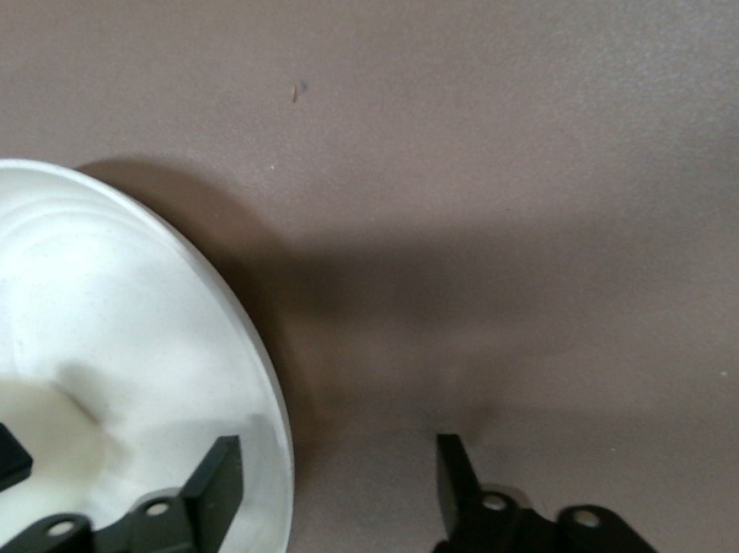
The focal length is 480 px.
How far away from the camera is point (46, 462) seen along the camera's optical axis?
203 mm

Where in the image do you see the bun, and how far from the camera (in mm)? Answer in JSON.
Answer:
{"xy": [47, 434], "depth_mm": 205}

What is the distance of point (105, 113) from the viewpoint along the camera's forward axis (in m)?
0.175

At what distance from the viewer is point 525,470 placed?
0.498ft

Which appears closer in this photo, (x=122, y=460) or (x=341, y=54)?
(x=341, y=54)

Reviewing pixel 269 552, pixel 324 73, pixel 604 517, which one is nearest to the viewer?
pixel 604 517

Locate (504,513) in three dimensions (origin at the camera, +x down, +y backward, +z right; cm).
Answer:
(5.4, -10.7, 3.1)

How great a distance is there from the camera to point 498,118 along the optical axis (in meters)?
0.133

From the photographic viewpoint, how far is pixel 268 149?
0.157 meters

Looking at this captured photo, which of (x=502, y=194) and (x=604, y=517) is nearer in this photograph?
(x=604, y=517)

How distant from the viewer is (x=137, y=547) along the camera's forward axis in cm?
9.6

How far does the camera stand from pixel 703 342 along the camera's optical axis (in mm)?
128

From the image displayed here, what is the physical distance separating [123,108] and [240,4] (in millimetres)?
59

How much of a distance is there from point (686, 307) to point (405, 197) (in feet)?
0.275

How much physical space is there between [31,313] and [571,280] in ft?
0.711

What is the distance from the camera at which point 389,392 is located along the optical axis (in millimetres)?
162

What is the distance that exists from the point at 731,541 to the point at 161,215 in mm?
211

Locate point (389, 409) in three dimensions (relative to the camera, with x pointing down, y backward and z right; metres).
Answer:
(0.046, -0.163, 0.007)
